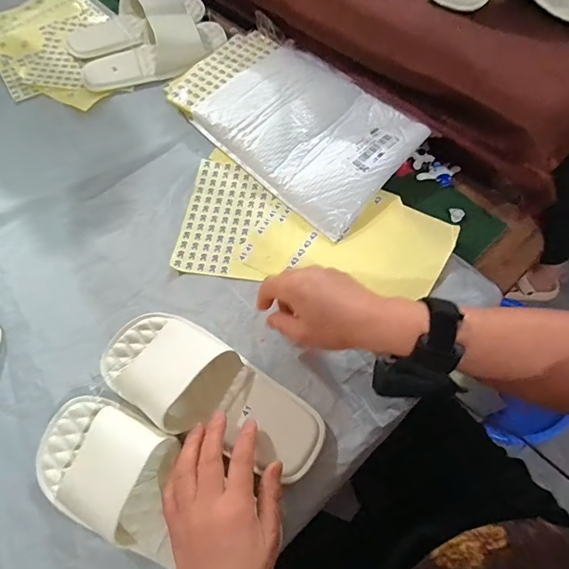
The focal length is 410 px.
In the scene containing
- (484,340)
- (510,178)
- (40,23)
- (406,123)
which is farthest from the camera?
(40,23)

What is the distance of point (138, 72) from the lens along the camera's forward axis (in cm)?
61.9

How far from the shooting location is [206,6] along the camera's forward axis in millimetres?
689

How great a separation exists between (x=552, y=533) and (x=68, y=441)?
47.1 cm

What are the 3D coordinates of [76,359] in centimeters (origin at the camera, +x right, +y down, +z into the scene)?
(-22.5, 8.1, 44.5)

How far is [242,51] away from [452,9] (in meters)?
0.29

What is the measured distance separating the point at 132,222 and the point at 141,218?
0.01m

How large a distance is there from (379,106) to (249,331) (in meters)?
0.34

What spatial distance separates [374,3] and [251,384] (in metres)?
0.52

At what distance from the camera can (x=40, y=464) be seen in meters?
0.39

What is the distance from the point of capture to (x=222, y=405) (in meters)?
0.40

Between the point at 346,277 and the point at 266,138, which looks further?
the point at 266,138

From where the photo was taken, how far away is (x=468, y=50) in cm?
50.9

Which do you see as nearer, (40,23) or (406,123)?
(406,123)

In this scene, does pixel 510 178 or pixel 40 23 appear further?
pixel 40 23

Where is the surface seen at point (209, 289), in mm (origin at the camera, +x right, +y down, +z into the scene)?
(-86, 6, 473)

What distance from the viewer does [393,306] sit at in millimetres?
351

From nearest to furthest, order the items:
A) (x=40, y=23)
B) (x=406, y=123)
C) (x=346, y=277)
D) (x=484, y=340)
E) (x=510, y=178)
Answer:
(x=484, y=340)
(x=346, y=277)
(x=510, y=178)
(x=406, y=123)
(x=40, y=23)

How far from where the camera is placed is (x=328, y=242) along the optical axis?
493 mm

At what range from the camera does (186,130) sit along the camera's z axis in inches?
22.74

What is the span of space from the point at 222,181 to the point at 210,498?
0.38 meters

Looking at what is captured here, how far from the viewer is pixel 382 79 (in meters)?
0.53

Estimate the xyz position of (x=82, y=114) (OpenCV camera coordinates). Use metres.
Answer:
(-0.293, -0.246, 0.596)
